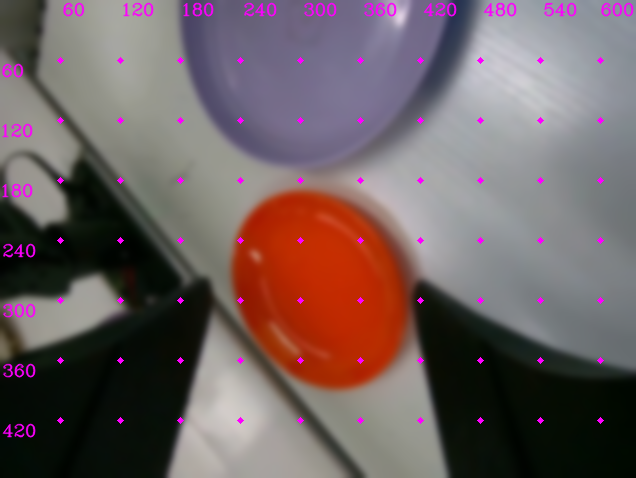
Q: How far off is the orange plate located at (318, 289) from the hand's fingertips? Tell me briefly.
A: Estimated at 0.145 m.
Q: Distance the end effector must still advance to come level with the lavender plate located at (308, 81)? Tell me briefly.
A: 0.170 m from the fingertips.
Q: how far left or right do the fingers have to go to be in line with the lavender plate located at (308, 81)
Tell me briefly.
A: Looks like 0.008 m to the left.
